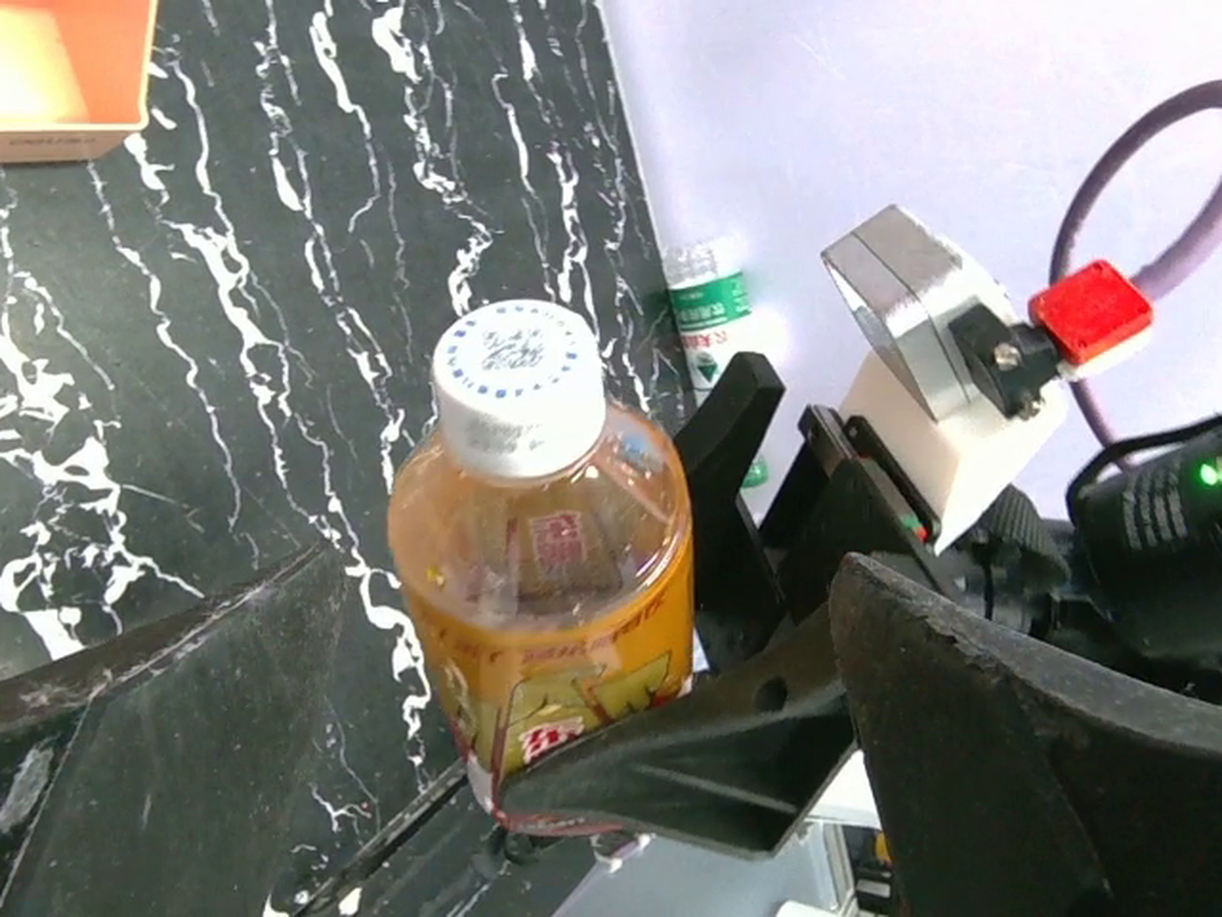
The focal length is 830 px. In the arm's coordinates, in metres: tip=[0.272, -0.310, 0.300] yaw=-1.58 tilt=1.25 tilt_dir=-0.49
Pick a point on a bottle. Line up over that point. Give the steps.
Bottle: at (543, 505)
Where the gripper would land: (451, 570)
Offset right in the picture ≈ 0.006 m
Offset up in the picture ≈ 0.013 m
Picture right, in the arm's axes = (cos(yaw), sin(yaw)) = (cos(-1.58), sin(-1.58)) = (-0.009, -1.000)
Picture up, in the arm's axes = (-sin(yaw), cos(yaw)) = (1.000, -0.009)
Move = offset right × picture right + offset up × picture up = 0.006 × (-0.009, -1.000) + 0.013 × (1.000, -0.009) = (0.013, -0.006) m
Target = tip + move = (0.272, -0.310) + (0.013, -0.006) = (0.285, -0.316) m
Distance to move = √(0.013² + (-0.006)²) = 0.014 m
Already lined up (within 0.02 m)? 0.014 < 0.02, so yes
